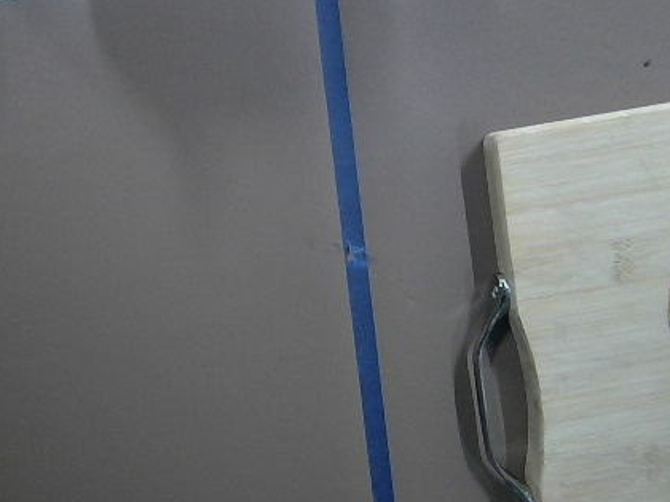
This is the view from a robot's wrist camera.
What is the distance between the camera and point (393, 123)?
About 32.4 cm
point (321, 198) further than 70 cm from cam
No
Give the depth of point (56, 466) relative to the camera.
About 32.3 cm
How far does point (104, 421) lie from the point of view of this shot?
About 32.3 cm
